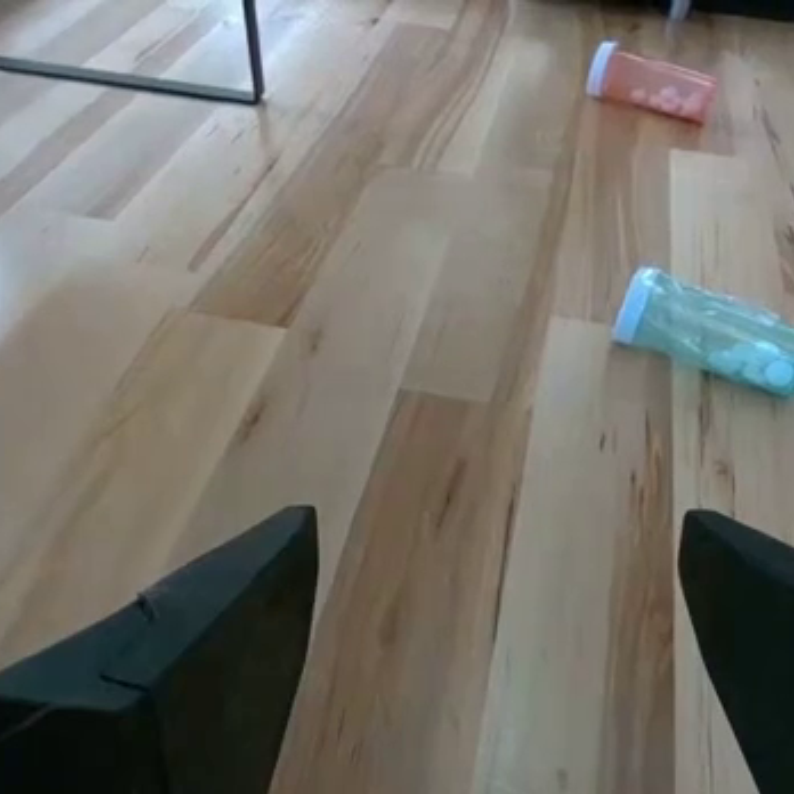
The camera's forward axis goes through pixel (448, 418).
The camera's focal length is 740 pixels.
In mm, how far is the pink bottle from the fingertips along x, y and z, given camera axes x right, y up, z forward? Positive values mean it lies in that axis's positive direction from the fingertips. 96, 191, 269
